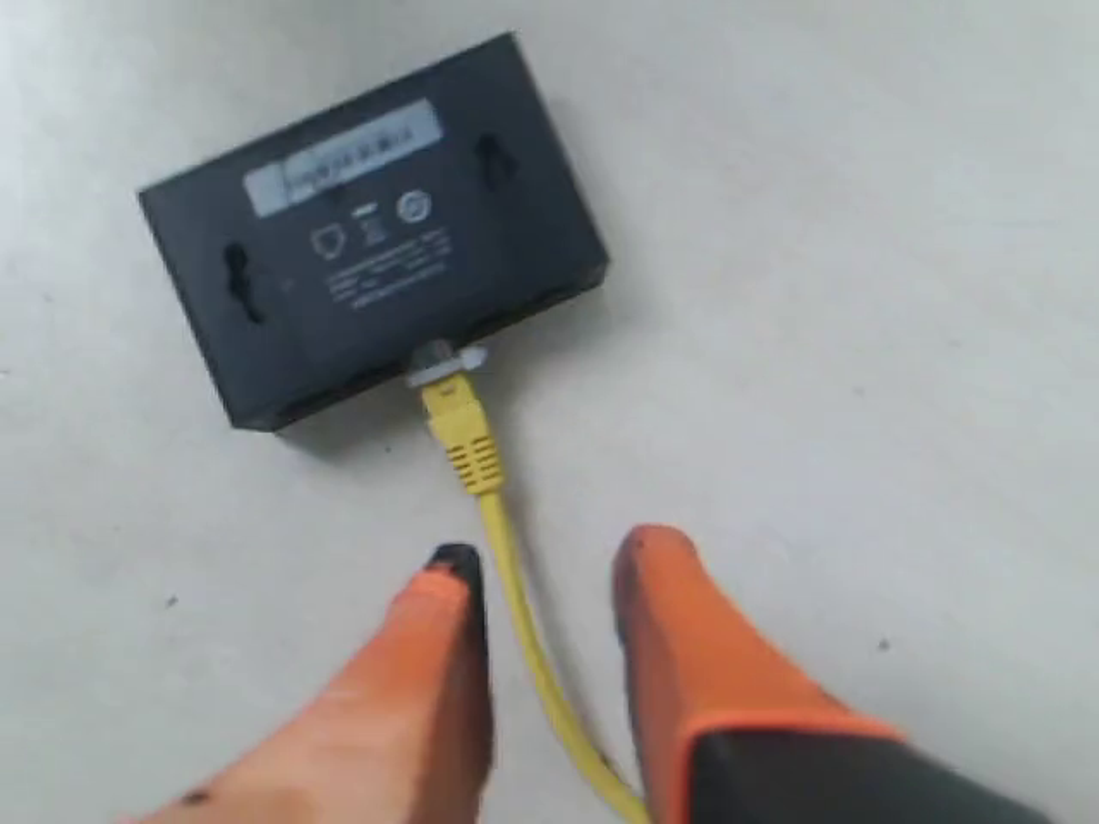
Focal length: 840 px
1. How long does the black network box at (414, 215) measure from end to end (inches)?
About 3.3 inches.
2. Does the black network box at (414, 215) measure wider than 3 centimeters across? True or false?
true
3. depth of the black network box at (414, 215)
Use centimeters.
17.5 centimeters or so.
